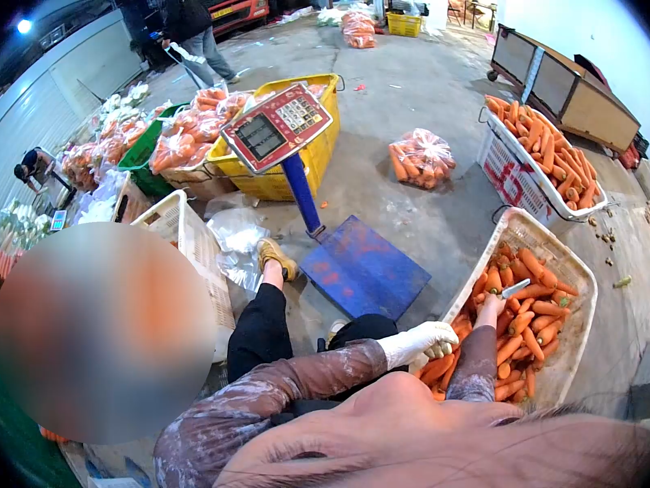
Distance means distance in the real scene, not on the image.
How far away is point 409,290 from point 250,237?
2.261ft

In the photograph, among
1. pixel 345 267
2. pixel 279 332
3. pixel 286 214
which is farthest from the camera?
pixel 286 214

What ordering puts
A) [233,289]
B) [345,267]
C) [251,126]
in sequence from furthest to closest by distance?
[233,289] → [345,267] → [251,126]

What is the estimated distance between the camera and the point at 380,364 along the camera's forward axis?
1.263ft

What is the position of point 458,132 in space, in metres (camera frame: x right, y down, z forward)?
(0.803, -0.683, 1.252)

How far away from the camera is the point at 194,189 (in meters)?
1.21

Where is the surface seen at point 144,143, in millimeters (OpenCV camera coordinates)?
(-1310, -737, 1355)

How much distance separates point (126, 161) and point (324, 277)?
1.62 m

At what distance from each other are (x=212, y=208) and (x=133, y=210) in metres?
0.56

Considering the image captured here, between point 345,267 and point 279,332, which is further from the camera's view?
point 345,267

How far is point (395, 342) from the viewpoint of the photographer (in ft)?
1.29

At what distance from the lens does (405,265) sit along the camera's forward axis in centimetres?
85.2

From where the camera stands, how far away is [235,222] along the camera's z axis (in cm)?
108.4

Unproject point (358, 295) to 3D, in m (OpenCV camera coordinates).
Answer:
(0.116, 0.178, 0.843)

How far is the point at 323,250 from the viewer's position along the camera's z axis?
0.94m

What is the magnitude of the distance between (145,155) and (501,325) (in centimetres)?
223.8

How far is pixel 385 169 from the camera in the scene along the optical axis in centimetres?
116.9

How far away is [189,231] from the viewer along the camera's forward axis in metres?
0.83

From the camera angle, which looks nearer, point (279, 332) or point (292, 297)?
point (279, 332)

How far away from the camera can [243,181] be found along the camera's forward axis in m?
1.03

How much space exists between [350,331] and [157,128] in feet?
6.19

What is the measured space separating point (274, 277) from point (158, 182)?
1095 mm
